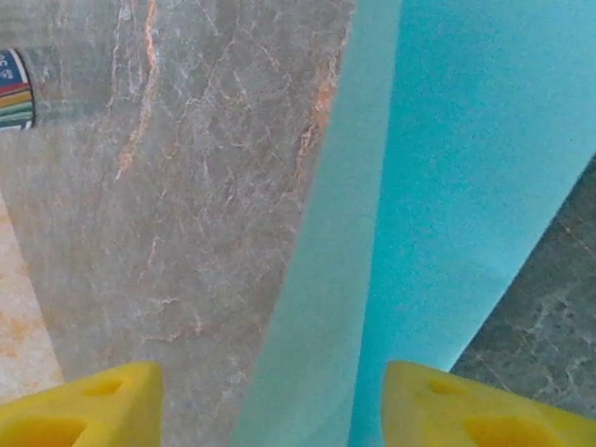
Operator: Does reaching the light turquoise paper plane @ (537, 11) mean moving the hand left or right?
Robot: Right.
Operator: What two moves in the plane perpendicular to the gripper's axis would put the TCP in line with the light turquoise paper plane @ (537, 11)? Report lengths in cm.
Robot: Right 5.4 cm, up 6.0 cm.
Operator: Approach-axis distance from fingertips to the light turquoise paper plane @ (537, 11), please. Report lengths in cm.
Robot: About 4.2 cm.
